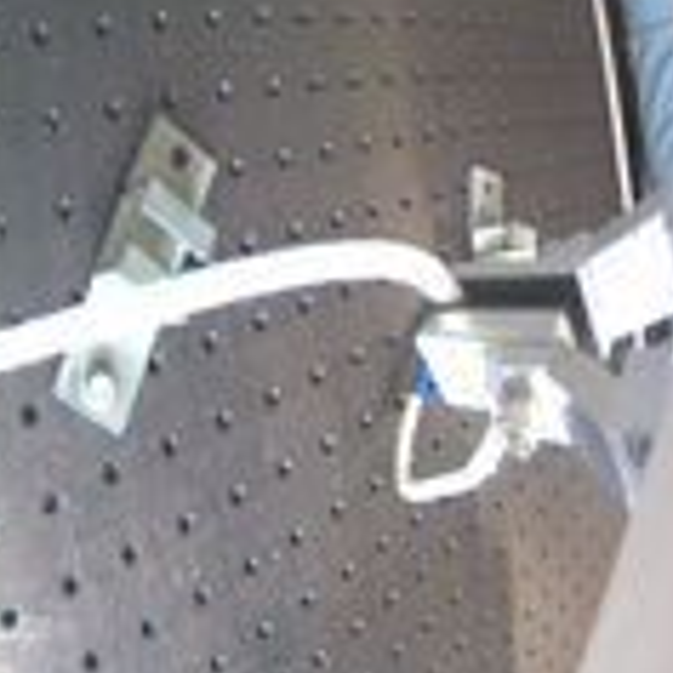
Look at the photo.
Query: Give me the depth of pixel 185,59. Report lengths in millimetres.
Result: 232 millimetres, roughly.
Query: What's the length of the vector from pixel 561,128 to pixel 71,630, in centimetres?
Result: Approximately 40.2 centimetres.
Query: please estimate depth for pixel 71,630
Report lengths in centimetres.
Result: I'd estimate 20.1 centimetres.
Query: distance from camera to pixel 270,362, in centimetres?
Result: 26.0 centimetres from the camera.
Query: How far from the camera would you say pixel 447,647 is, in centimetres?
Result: I'd estimate 33.9 centimetres.
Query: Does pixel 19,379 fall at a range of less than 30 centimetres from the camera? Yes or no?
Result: yes
